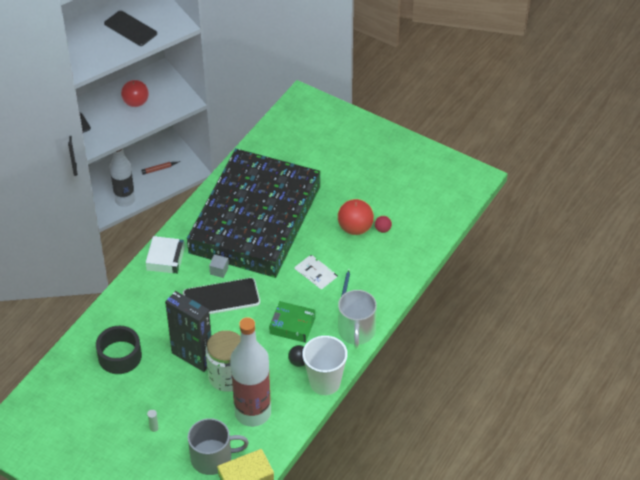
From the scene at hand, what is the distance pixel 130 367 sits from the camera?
3.36 metres

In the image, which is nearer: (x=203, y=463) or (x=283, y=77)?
(x=203, y=463)

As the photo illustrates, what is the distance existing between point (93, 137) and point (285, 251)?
3.381 ft

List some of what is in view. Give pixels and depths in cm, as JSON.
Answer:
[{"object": "block", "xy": [219, 266], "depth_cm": 351.1}, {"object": "ball", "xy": [296, 356], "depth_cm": 334.3}]

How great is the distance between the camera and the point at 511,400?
4168 mm

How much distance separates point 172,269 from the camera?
3.53 meters

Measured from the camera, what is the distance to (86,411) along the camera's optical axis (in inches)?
130.15

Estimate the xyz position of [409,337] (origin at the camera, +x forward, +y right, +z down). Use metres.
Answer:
(4.300, 0.241, 0.262)

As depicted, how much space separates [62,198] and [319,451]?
921 mm

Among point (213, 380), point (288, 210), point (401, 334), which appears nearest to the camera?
point (213, 380)

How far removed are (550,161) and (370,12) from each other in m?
0.76

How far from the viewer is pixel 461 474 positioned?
4.03 metres

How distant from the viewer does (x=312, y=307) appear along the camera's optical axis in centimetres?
347.8

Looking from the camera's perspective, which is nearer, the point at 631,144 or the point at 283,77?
the point at 283,77

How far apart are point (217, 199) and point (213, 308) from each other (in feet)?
0.91

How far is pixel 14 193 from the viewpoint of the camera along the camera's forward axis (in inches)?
159.74

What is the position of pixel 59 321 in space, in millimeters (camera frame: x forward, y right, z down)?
(4339, -707, 221)

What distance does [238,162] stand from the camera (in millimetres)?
3677
